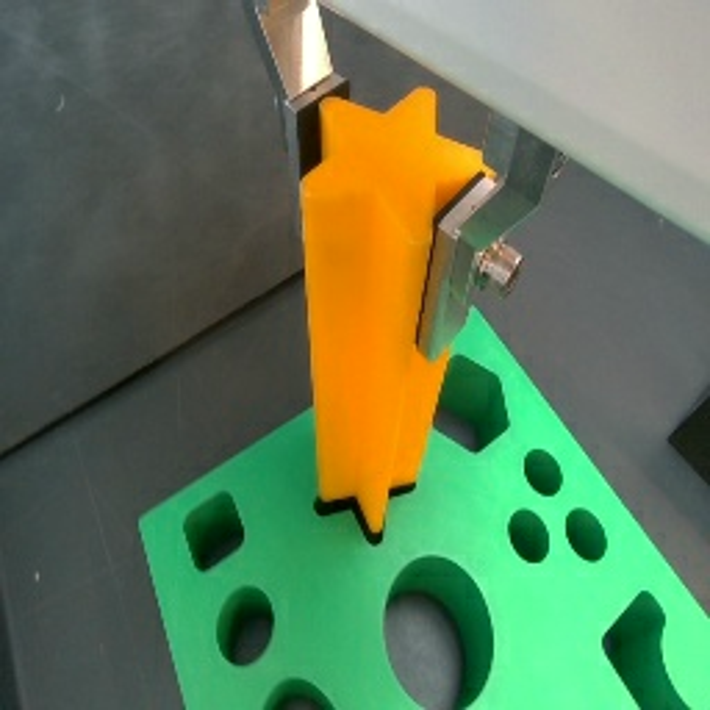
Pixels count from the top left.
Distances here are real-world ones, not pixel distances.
(1) Work out how far the point at (309, 667) is from the point at (630, 31).
Solution: Approx. 205 mm.
(2) What's the distance from my viewpoint to the point at (331, 137)?
Solution: Approx. 129 mm.
(3) What's farther from the viewpoint: the point at (467, 178) or the point at (367, 655)?
Solution: The point at (367, 655).
(4) camera to the point at (309, 667) distance pls
Solution: Approx. 198 mm.
(5) When you look at this photo, can you tell me which of the two, the point at (630, 31) or the point at (112, 192), is positioned farther away from the camera that took it?
Solution: The point at (112, 192).
(6) Range to the point at (605, 31)?
Solution: Approx. 62 mm.
